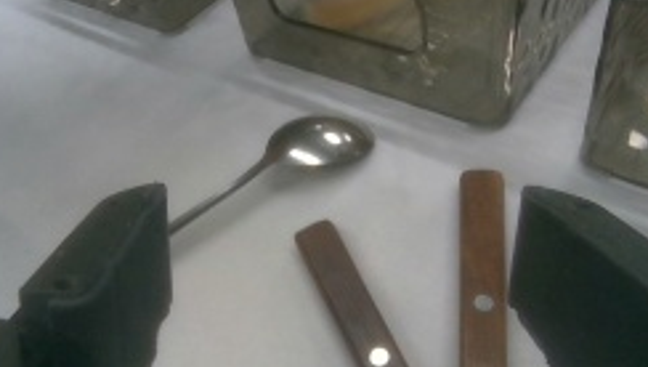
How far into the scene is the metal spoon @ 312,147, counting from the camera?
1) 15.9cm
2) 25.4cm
2) 25.4cm
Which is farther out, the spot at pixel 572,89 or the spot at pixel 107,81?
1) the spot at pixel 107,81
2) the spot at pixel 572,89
1) the spot at pixel 107,81
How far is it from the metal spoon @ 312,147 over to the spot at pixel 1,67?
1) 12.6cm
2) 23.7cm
2) 23.7cm
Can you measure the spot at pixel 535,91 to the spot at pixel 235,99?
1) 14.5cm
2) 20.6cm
1) 14.5cm
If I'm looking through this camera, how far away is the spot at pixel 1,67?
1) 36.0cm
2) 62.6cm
1) 36.0cm
